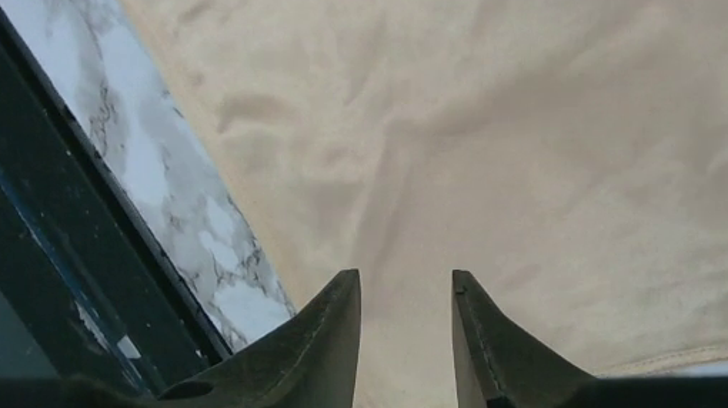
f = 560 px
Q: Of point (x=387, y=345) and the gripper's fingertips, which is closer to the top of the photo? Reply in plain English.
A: The gripper's fingertips are closer to the top edge than point (x=387, y=345).
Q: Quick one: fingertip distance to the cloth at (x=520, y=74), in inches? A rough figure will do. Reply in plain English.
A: Approximately 4in.
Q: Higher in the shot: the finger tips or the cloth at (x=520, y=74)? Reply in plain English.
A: The cloth at (x=520, y=74) is higher in the shot.
